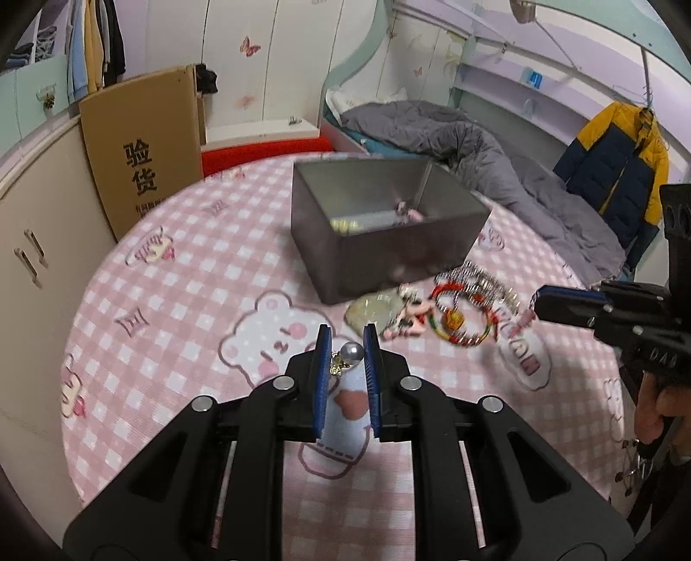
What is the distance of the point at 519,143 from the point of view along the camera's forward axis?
1470mm

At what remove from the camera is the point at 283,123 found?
139.2cm

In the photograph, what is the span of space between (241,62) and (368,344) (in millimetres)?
1668

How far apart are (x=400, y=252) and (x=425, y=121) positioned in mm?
1415

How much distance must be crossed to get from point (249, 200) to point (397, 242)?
175mm

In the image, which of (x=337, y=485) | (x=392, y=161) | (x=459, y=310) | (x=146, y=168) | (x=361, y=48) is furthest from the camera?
(x=361, y=48)

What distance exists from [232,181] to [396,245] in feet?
0.725

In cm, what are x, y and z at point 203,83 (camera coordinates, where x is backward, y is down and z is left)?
(-92.0, -87.9, 69.4)

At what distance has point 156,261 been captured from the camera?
0.186 metres

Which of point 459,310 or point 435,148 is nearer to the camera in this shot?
point 459,310

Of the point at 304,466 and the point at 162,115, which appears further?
the point at 162,115

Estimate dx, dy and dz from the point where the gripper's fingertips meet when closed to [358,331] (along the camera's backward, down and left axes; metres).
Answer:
(-0.047, 0.010, -0.008)

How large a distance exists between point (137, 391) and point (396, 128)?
1.417 metres

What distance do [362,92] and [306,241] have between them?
1.800m

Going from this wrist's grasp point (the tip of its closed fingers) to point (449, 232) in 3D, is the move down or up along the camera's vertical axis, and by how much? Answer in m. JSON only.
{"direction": "up", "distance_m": 0.059}

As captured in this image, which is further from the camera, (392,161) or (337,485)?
(392,161)

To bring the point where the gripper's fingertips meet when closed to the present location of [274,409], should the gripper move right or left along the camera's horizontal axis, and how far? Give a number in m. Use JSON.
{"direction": "left", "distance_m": 0.021}

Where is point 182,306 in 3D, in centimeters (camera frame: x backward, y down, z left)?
(-16.5, 2.9, 12.0)

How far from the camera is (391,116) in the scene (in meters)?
1.337

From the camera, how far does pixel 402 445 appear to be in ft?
0.413

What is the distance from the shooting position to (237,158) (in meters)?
1.203

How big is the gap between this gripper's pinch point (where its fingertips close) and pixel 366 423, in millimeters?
57

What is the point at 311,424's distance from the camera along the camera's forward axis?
0.066 m

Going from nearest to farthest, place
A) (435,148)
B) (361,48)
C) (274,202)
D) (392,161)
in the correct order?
(392,161) → (274,202) → (435,148) → (361,48)

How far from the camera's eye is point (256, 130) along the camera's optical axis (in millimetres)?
1272

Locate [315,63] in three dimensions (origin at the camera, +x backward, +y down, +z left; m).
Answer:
(-1.286, -1.251, 0.198)

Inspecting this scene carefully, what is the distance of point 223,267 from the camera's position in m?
0.196
